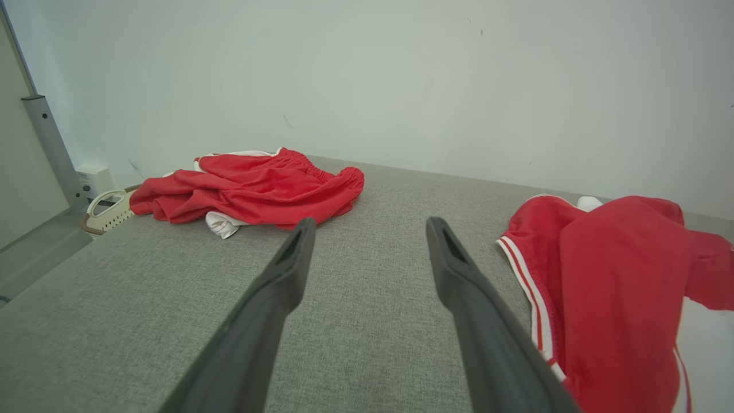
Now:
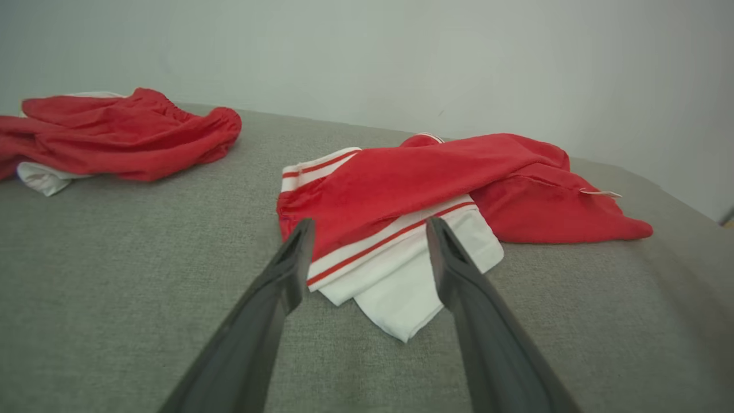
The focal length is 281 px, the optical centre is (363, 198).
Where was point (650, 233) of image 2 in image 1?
out of view
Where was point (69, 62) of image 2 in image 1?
[214, 119]
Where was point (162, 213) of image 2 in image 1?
[312, 260]
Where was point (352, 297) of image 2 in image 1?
hidden
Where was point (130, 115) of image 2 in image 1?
[284, 174]
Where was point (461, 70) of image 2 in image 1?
[560, 120]
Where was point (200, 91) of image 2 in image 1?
[311, 143]
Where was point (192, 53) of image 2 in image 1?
[309, 111]
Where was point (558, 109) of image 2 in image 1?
[674, 159]
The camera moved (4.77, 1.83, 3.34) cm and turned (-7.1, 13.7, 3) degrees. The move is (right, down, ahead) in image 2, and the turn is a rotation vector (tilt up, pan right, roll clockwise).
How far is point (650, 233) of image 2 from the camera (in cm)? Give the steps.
Same point in image 1: out of view, so can't triangulate
Estimated depth ≈ 29.4 cm
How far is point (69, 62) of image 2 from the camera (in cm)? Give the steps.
Same point in image 1: (214, 119)
Lens distortion: too large to triangulate
Estimated depth ≈ 49.6 cm
